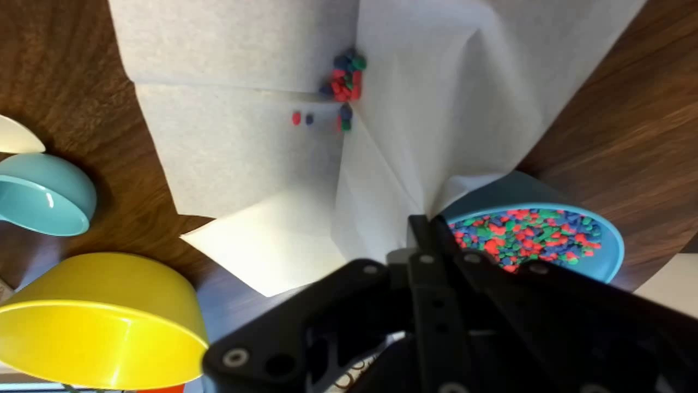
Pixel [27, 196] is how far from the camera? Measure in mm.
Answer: 261 mm
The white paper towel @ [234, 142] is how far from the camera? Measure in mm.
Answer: 261 mm
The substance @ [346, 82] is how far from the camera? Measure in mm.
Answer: 227 mm
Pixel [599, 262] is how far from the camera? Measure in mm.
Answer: 287 mm
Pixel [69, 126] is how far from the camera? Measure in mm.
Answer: 246 mm
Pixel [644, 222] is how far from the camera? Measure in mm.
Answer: 349 mm
